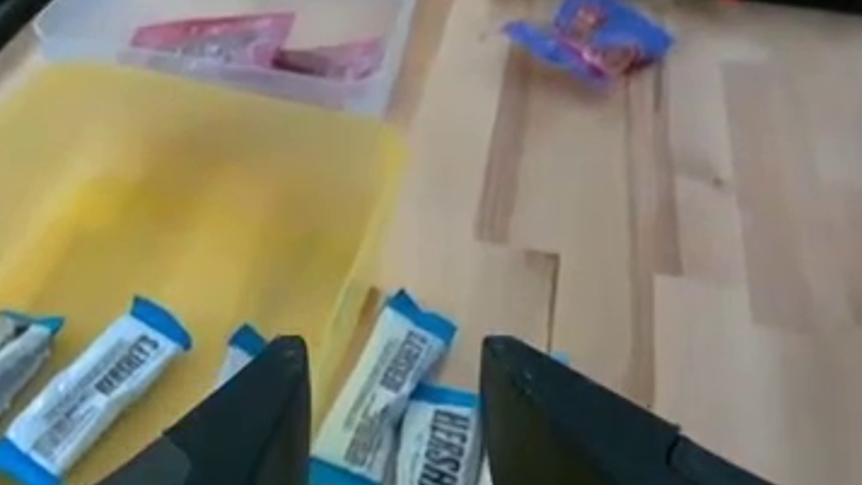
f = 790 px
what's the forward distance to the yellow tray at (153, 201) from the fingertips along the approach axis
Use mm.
287
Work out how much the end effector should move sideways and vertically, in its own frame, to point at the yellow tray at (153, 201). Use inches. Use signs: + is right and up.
[-3.9, -2.7]
